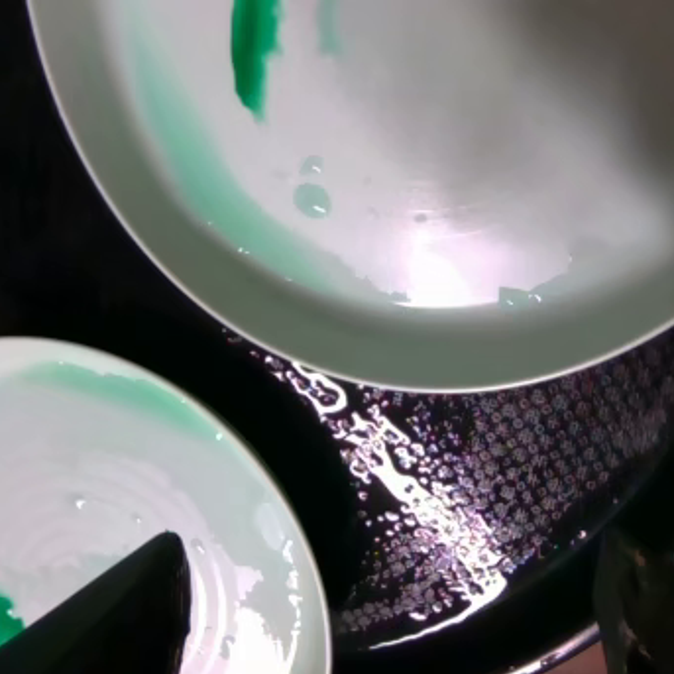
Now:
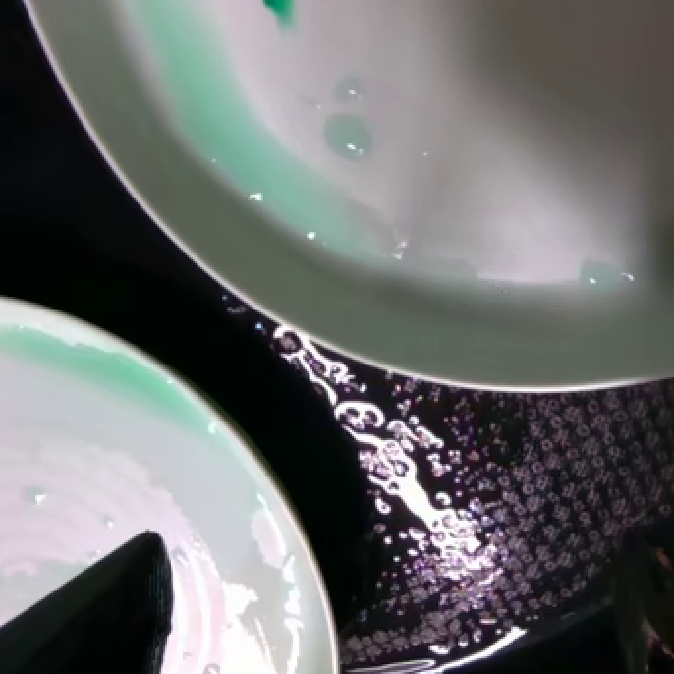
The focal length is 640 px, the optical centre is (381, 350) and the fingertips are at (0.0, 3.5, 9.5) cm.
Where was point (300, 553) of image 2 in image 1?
[296, 538]
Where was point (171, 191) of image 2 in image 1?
[177, 250]
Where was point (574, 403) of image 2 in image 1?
[509, 401]
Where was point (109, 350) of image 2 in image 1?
[133, 378]
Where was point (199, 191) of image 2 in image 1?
[198, 249]
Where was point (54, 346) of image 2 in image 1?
[88, 377]
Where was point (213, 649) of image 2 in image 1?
[228, 623]
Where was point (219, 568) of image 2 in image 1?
[229, 554]
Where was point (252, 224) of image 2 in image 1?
[242, 273]
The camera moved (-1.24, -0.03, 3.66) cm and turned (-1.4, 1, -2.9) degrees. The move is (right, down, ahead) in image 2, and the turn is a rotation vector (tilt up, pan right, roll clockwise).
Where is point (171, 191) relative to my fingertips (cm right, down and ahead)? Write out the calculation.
Same point in image 1: (177, 250)
Lens distortion: small
Corrected for the turn = (177, 250) rotated by (1.4, -1, 2.9) degrees = (169, 223)
Disparity in y = 223 − 191 = 32 px
Pixels from centre = 223 − 350 = -127 px
Depth = (focal length × move down − pixels from centre × move ahead) / disparity = (640 × (-0.03) − (-127) × 3.66) / 32 = (-19.2 − (-464.82)) / 32 = 445.62 / 32 = 13.9 cm
Right of the camera = (x − centre x) × depth / focal length = (171 − 381) × 13.9 / 640 = -4.6 cm
Down from the camera = (y − centre y) × depth / focal length = (191 − 350) × 13.9 / 640 = -3.5 cm
Offset = (right, down, depth) − fingertips = (-4.6, -3.5, 13.9) − (0.0, 3.5, 9.5) = (-4.6, -7.0, 4.4) cm
Between the fingers? no
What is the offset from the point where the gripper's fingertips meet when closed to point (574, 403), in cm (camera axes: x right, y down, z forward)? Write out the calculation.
Same point in image 1: (509, 401)
Lens distortion: small
Corrected for the turn = (509, 401) rotated by (1.4, -1, 2.9) degrees = (495, 391)
Disparity in x = 495 − 574 = -79 px
Pixels from centre = 495 − 381 = 114 px
Depth = (focal length × move right − pixels from centre × move ahead) / disparity = (640 × (-1.24) − 114 × 3.66) / (-79) = (-793.6 − 417.24) / (-79) = -1210.84 / (-79) = 15.3 cm
Right of the camera = (x − centre x) × depth / focal length = (574 − 381) × 15.3 / 640 = 4.6 cm
Down from the camera = (y − centre y) × depth / focal length = (403 − 350) × 15.3 / 640 = 1.3 cm
Offset = (right, down, depth) − fingertips = (4.6, 1.3, 15.3) − (0.0, 3.5, 9.5) = (4.6, -2.2, 5.8) cm
Between the fingers? no
